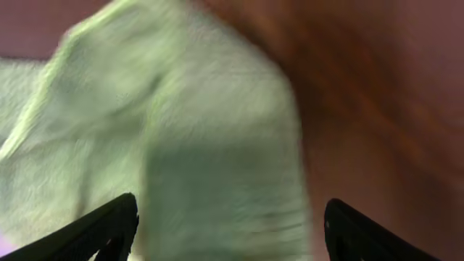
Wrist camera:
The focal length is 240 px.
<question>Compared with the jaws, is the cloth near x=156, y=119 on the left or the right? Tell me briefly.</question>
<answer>To line up with the cloth near x=156, y=119, the gripper must shift left.</answer>
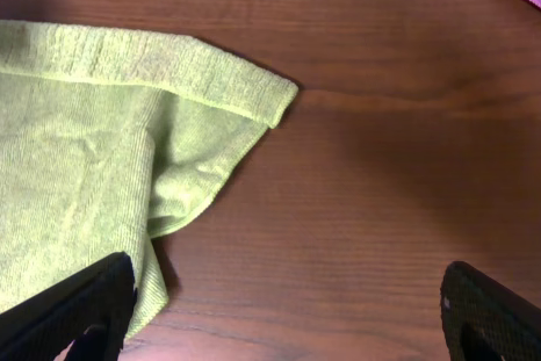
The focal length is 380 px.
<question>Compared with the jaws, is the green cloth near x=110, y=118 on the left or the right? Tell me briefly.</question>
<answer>To line up with the green cloth near x=110, y=118, the gripper must shift left.</answer>
